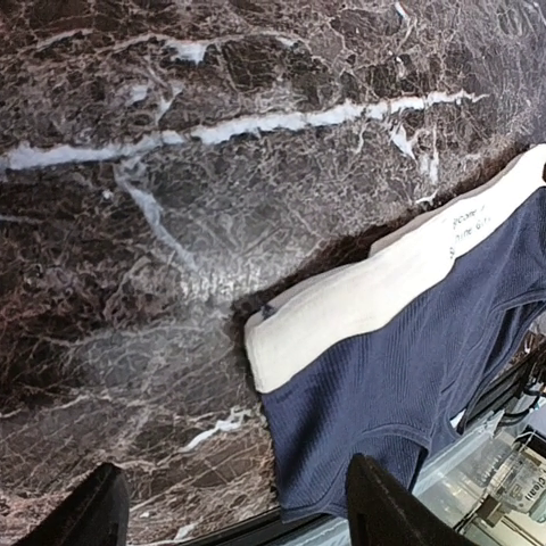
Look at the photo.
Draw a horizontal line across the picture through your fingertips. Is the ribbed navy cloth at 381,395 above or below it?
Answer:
Above
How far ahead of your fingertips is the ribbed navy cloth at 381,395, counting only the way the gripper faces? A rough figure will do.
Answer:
9 centimetres
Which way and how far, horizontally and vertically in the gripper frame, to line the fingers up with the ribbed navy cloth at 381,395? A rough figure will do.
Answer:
Right: 8 centimetres, then down: 5 centimetres
